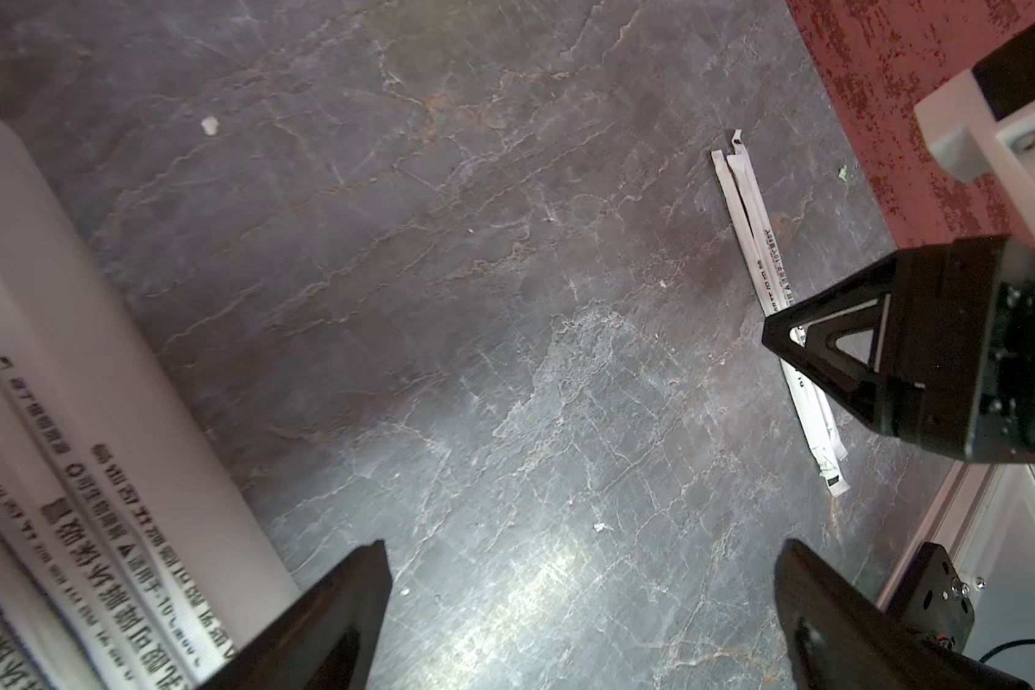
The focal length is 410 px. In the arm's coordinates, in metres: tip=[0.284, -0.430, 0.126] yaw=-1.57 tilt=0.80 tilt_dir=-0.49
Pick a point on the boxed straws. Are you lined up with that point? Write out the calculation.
Boxed straws: pixel (90, 472)
Where the gripper would land, going straight down: (473, 493)
Offset right in the picture ≈ -0.127 m
Offset up in the picture ≈ 0.015 m
Picture right, in the arm's axes = (cos(yaw), sin(yaw)) = (cos(-1.57), sin(-1.57)) = (0.001, -1.000)
Picture up, in the arm's axes = (-sin(yaw), cos(yaw)) = (1.000, 0.001)
Move = offset right × picture right + offset up × picture up = -0.127 × (0.001, -1.000) + 0.015 × (1.000, 0.001) = (0.015, 0.127) m
New position = tip + move = (0.284, -0.430) + (0.015, 0.127) = (0.299, -0.303) m
Length of the move = √(0.015² + 0.127²) = 0.128 m
Lined up (within 0.02 m)? 0.128 ≥ 0.02, so no
